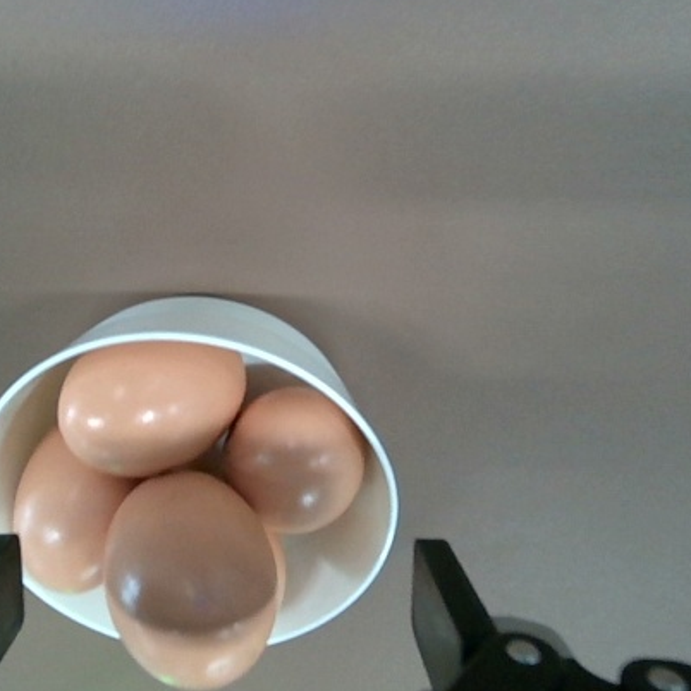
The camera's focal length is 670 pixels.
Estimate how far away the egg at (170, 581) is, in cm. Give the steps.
Real size ≈ 4.7 cm
Endpoints: (103, 581), (282, 581)
Size in the image = 282 - 103 = 179 px
Distance = focal length * real size / size in the image = 670 * 4.7 / 179 = 17.6 cm
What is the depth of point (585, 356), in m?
0.212
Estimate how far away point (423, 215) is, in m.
0.193
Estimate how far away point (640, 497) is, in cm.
23.8
